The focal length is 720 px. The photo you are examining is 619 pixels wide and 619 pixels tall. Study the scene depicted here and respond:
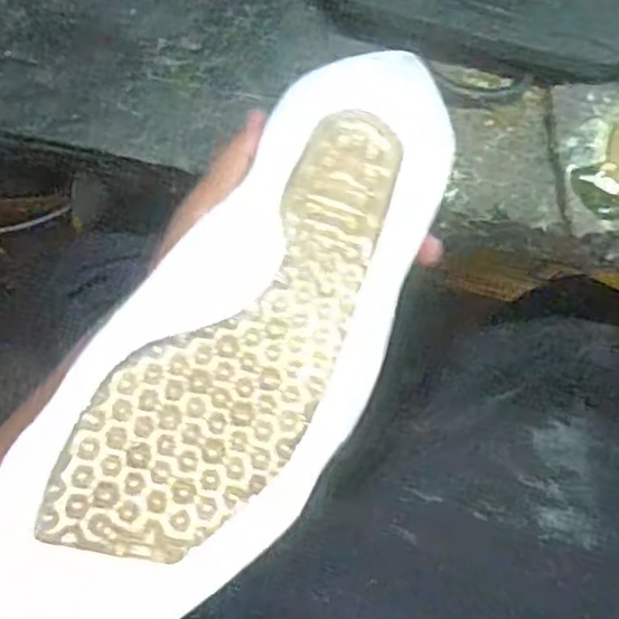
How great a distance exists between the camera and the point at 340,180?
35.6cm

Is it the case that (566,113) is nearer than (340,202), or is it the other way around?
(340,202)

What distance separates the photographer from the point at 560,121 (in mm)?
456

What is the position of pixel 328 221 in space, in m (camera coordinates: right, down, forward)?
(0.009, -0.042, 0.345)

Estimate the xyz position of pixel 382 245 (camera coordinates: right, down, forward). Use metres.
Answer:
(0.034, -0.030, 0.343)

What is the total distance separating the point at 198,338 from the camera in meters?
0.314

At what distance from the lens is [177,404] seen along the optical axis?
303mm

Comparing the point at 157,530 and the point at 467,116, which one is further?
the point at 467,116

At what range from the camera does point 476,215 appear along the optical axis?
1.519ft

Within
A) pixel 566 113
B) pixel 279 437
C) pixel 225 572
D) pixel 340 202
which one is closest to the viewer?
pixel 225 572

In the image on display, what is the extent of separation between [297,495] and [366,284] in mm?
102

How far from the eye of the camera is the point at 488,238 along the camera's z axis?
0.465m

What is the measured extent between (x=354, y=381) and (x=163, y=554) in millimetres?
106

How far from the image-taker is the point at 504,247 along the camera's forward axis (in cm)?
46.3

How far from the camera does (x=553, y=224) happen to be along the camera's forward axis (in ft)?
1.497

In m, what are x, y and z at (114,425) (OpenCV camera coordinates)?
(-0.081, 0.048, 0.293)

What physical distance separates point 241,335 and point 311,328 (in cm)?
3.2

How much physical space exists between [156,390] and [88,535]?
64 mm

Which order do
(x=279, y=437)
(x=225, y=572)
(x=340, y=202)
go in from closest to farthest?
(x=225, y=572) → (x=279, y=437) → (x=340, y=202)

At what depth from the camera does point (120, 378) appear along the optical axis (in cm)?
30.1

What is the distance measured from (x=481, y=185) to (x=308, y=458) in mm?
239

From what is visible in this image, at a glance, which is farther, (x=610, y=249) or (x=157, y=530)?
(x=610, y=249)
